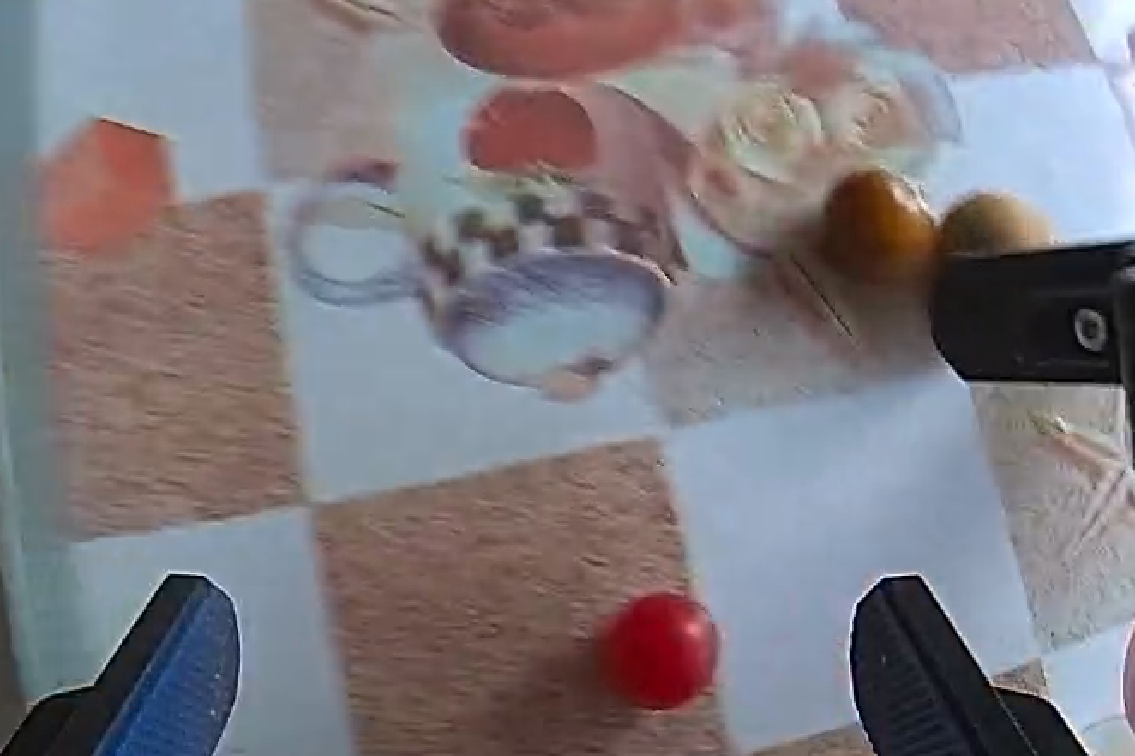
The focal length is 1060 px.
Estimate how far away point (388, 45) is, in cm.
21.8
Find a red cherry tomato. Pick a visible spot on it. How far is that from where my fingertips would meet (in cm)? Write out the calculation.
Where the fingertips would meet: at (541, 588), depth ≈ 13.1 cm
Red cherry tomato: at (662, 640), depth ≈ 16.9 cm
Forward = object depth − fingertip depth = 16.9 − 13.1 = 3.8 cm
Right of the fingertips ≈ 2.0 cm
Down from the fingertips ≈ 1.9 cm
Distance = √(forward² + right² + down²) = √(3.8² + 2.0² + 1.9²) = 4.7 cm
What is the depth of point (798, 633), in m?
0.186
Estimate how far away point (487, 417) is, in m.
0.195
